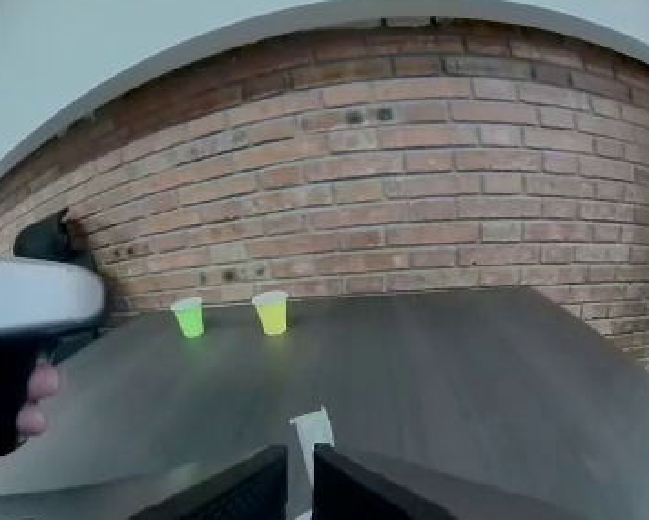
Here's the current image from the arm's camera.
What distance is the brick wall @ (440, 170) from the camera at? 0.636 m
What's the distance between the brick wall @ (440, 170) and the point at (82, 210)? 1.078 m
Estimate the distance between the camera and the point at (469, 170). 0.629 m
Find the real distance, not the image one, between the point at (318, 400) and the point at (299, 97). 0.648 m
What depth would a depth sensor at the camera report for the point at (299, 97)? 0.631 m
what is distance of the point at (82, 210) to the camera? 0.742 m
